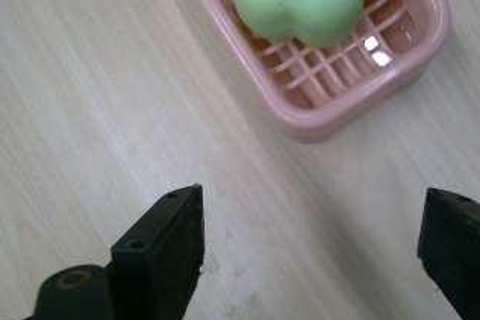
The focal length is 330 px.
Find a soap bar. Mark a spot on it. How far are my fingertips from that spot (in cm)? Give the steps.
Where the fingertips would meet: pixel (305, 201), depth ≈ 11.2 cm
Soap bar: pixel (318, 21), depth ≈ 12.2 cm
Forward = object depth − fingertip depth = 12.2 − 11.2 = 1.0 cm
Right of the fingertips ≈ 0.6 cm
Down from the fingertips ≈ -6.6 cm
Straight-line distance = √(forward² + right² + down²) = √(1.0² + 0.6² + (-6.6)²) = 6.7 cm
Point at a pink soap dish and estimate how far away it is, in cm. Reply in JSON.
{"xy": [321, 85], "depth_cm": 15.2}
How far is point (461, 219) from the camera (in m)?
0.076
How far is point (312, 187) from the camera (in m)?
0.168
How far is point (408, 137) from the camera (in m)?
0.164
